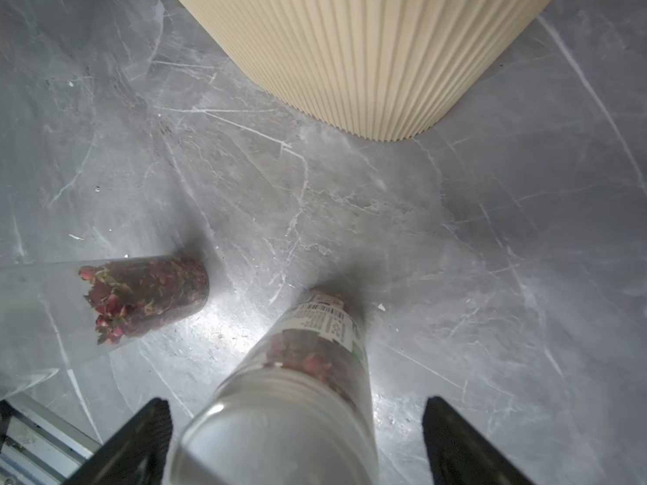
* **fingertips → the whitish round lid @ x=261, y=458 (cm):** 1.6
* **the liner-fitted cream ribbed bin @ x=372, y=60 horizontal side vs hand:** right
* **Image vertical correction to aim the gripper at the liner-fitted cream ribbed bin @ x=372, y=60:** up
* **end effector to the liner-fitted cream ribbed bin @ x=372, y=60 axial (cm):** 7.7
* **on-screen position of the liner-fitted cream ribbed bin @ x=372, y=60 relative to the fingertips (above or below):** above
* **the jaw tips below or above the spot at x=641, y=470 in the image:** above
